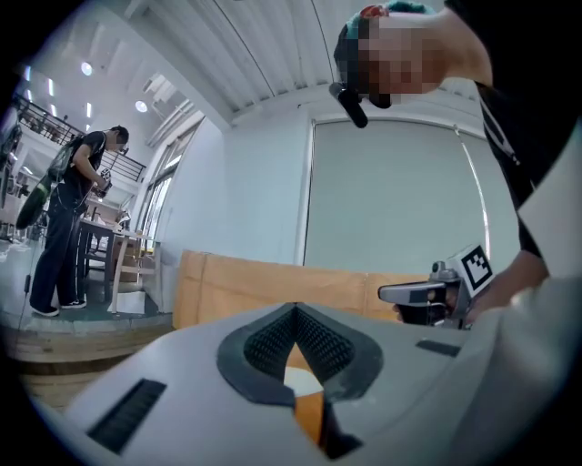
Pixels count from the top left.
how far away is the surface at (217, 203) from the camera in this shot
(A) 74.8 cm
(B) 44.5 cm
(C) 125.7 cm
(D) 211.3 cm
Answer: C
What's the camera's distance to the surface at (402, 315)?
(A) 18.7 cm
(B) 2.3 cm
(C) 9.3 cm
(D) 4.6 cm
Answer: A
Estimate the real-world distance between the surface at (304, 167) and the surface at (229, 218).
(A) 77.8 cm
(B) 156.6 cm
Answer: A
So how far is the surface at (297, 205) from the surface at (217, 203)?
(A) 39.8 cm
(B) 84.7 cm
Answer: B
Who is nearer to the camera, the surface at (304, 167) or the surface at (269, 142)?
(A) the surface at (269, 142)
(B) the surface at (304, 167)
Answer: B
Who's closer to the camera, the surface at (297, 205) or the surface at (371, 310)?
(A) the surface at (297, 205)
(B) the surface at (371, 310)
Answer: B
Estimate the camera's range to the surface at (229, 218).
(A) 167.5 cm
(B) 114.9 cm
Answer: B
